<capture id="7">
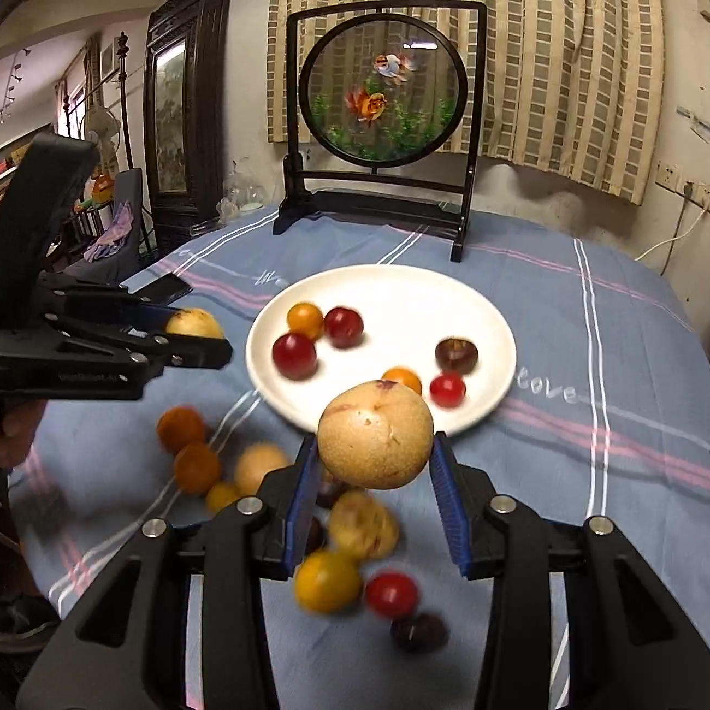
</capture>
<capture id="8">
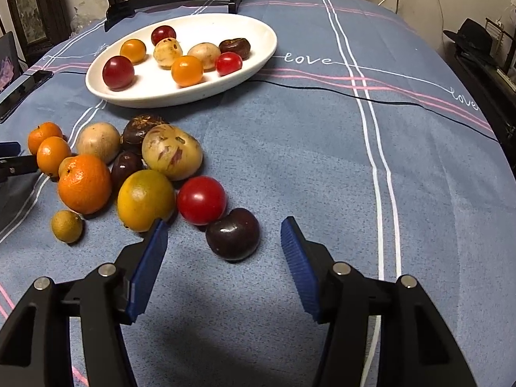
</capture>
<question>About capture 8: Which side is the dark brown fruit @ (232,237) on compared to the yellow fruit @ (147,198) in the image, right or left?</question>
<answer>right</answer>
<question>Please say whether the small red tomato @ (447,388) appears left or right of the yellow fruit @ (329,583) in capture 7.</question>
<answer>right</answer>
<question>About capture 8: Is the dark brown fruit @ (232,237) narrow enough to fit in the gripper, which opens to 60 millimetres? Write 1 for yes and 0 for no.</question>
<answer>1</answer>
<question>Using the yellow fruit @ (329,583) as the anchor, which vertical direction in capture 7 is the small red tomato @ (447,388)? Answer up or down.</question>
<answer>up</answer>
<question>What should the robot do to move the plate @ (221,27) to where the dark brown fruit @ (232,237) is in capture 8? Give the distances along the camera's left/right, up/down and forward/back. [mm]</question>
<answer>right by 11 millimetres, down by 260 millimetres and back by 224 millimetres</answer>
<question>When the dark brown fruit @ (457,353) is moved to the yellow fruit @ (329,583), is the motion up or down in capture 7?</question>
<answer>down</answer>
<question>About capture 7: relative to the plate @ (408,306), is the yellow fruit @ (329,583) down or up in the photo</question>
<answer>down</answer>
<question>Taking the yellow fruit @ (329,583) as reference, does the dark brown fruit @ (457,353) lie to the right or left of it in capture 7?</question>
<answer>right</answer>
